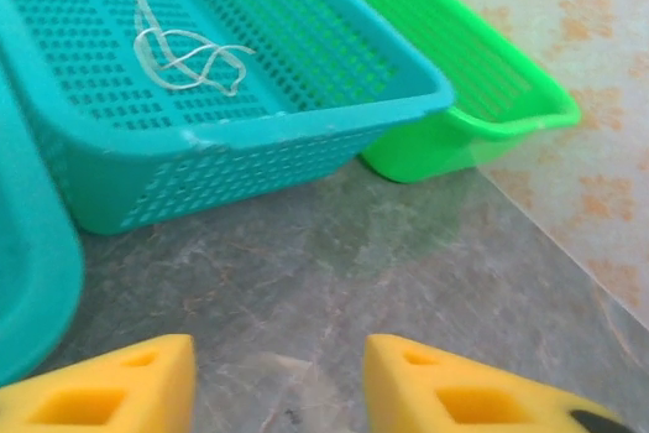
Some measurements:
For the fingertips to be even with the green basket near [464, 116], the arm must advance 25 centimeters.
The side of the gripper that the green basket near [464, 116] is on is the right.
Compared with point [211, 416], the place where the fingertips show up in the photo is higher.
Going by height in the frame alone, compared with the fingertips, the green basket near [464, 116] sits higher.
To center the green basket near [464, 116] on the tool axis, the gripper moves 13 centimeters right and 3 centimeters down.
